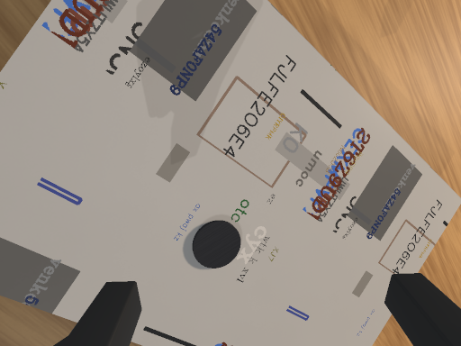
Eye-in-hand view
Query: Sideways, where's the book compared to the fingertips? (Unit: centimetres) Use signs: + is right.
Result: -2.6
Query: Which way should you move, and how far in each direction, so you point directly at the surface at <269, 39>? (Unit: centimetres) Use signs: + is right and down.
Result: (0.8, -7.6)
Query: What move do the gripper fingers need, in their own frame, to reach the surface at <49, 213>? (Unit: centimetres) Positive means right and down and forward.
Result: (-8.0, -1.3, 2.8)
